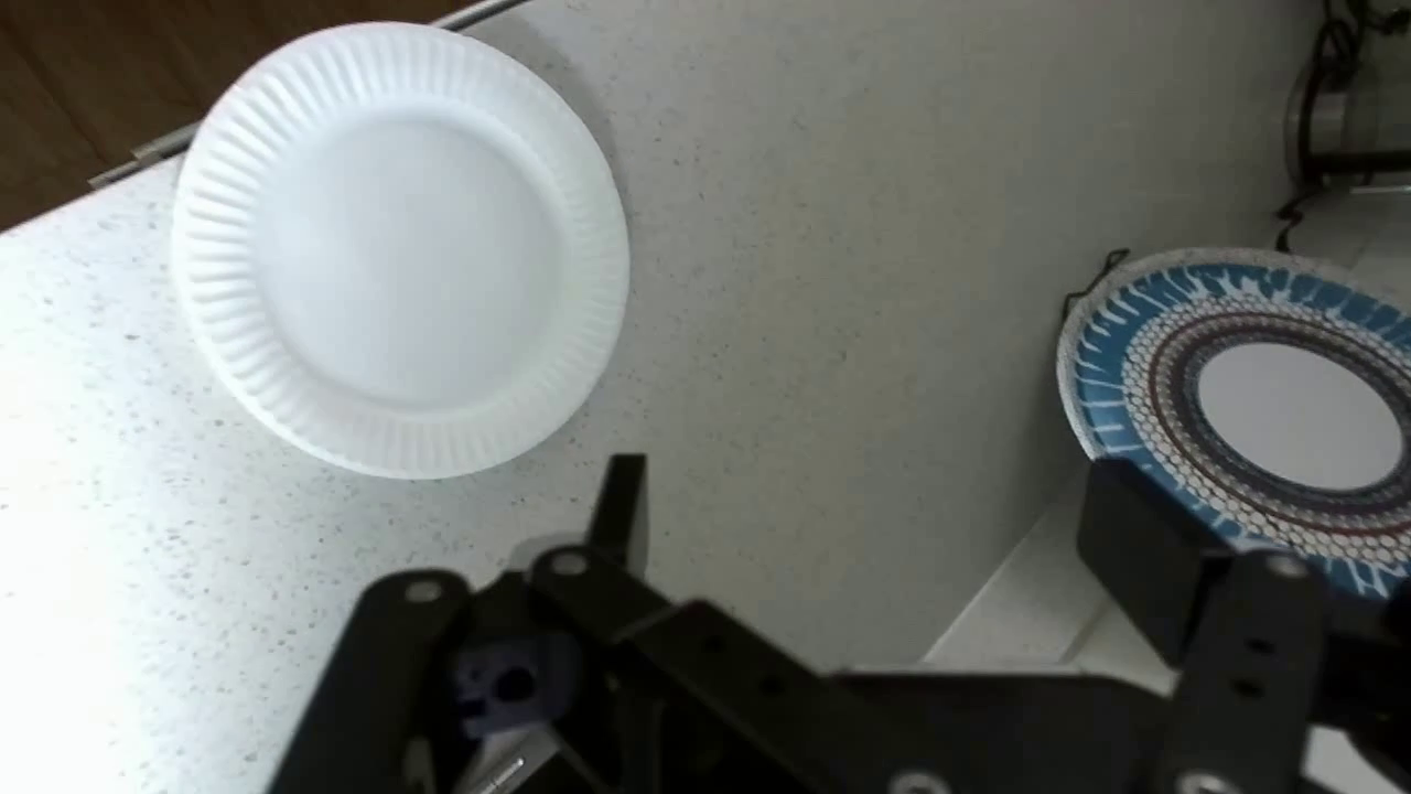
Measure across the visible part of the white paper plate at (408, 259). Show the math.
True size ≈ 22.8 cm
Opposite edges: (169, 251), (629, 251)
Apparent size = 629 - 169 = 460 px
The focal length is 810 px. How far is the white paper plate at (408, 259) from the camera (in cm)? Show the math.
Distance from the camera = focal length · true size / apparent size = 810 · 22.8 / 460 = 40.1 cm
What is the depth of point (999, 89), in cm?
69.1
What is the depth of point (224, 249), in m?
0.362
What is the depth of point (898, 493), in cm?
70.2
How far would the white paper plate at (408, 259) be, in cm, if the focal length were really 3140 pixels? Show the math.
Distance from the camera = focal length · true size / apparent size = 3140 · 22.8 / 460 = 155.6 cm
